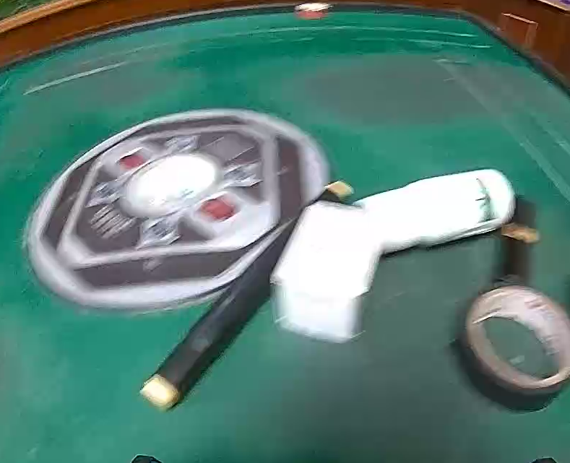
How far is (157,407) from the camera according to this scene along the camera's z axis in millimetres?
163

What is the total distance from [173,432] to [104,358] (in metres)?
0.05

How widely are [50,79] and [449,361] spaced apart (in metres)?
0.51

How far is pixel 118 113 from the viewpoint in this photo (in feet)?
1.17

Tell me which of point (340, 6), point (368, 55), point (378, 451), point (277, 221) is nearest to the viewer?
point (378, 451)

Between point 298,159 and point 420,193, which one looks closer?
point 420,193

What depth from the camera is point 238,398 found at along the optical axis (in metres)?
0.17

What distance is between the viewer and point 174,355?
165mm

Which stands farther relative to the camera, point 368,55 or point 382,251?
point 368,55

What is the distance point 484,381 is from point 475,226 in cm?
8.3

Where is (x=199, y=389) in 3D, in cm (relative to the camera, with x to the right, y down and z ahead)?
(-3.6, 6.2, 16.8)

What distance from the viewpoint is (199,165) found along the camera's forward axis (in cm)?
28.3

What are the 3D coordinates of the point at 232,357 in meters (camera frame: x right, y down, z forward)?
(-0.023, 0.052, 0.179)

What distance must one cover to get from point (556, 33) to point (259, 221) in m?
1.34

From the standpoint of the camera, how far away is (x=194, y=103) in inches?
13.94

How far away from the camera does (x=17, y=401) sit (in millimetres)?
165

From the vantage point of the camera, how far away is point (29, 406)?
0.16 metres

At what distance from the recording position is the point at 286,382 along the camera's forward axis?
169 millimetres

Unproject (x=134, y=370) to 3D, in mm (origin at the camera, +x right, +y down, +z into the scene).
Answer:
(-66, 56, 176)

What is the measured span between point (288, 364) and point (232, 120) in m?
0.21

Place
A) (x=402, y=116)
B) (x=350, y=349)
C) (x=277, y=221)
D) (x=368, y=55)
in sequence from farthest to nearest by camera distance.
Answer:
(x=368, y=55) → (x=402, y=116) → (x=277, y=221) → (x=350, y=349)

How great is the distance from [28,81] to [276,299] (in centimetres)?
47.4

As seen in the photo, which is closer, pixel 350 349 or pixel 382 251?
pixel 350 349
